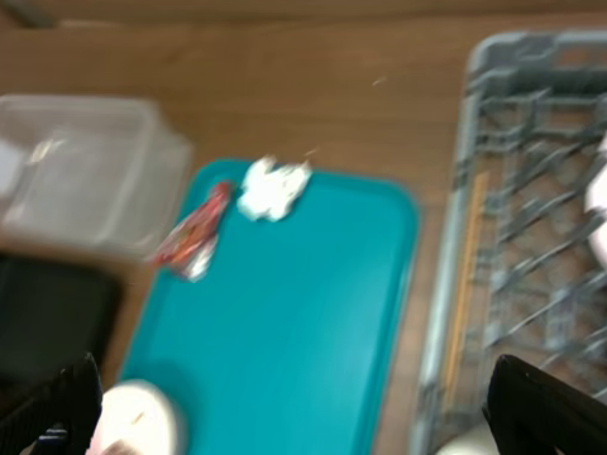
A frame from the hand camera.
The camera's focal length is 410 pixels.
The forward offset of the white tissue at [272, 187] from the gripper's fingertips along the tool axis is 38.9 cm.
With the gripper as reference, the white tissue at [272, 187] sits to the left.
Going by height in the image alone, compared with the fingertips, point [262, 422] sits lower.
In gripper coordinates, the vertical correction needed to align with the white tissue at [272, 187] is 8.9 cm down.
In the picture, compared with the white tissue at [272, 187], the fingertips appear lower.
